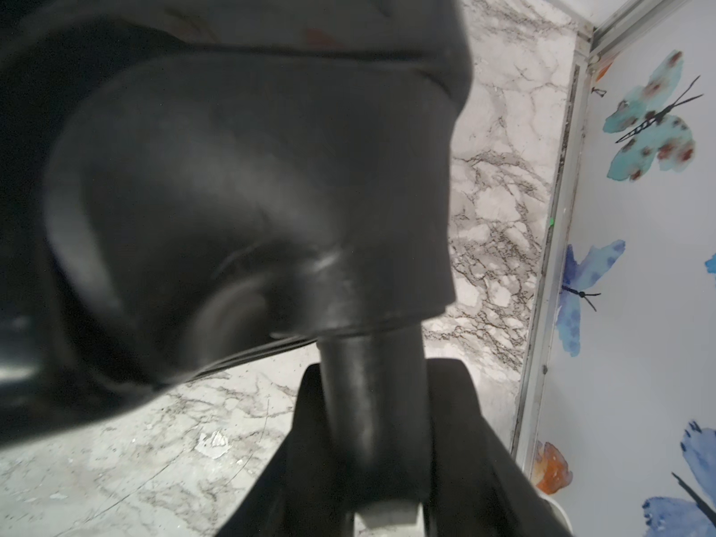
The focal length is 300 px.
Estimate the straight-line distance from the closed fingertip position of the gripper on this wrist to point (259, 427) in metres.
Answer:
0.211

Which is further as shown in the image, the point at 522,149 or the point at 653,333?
the point at 522,149

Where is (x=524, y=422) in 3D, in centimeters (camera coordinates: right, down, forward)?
(19.2, 16.5, 33.2)

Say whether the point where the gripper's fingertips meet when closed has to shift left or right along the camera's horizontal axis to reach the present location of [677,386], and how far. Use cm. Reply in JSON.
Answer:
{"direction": "right", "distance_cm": 28.4}

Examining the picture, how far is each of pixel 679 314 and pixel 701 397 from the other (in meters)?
0.069

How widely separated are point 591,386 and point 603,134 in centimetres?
31.2

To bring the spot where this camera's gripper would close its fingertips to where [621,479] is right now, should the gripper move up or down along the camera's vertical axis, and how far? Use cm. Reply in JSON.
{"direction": "down", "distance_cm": 14.3}

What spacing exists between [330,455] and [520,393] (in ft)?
1.087

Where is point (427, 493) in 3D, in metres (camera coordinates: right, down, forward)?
(0.015, 0.046, 0.065)

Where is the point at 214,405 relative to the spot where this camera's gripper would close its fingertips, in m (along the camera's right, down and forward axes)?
(-0.127, 0.057, 0.168)

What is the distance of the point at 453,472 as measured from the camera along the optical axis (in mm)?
61

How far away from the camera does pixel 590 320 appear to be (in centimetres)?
34.2

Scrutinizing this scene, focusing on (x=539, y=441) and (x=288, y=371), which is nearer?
(x=288, y=371)

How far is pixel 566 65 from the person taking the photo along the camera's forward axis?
36.6cm

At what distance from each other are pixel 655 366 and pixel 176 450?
43.9 centimetres

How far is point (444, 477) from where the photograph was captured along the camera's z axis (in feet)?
0.199

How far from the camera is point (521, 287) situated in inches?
13.00

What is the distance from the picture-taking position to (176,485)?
25.3 cm

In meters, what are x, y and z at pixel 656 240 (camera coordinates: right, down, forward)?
(0.319, -0.029, 0.295)

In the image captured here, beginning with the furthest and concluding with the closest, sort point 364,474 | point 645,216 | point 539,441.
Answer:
point 539,441
point 645,216
point 364,474

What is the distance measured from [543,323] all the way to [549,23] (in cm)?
35.8

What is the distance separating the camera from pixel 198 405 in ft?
0.855

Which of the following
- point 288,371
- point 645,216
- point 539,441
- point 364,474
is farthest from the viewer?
point 539,441

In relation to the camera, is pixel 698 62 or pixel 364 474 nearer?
pixel 364 474

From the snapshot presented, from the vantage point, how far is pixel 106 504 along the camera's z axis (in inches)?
9.59

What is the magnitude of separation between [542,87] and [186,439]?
1.677 feet

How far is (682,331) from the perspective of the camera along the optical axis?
0.846ft
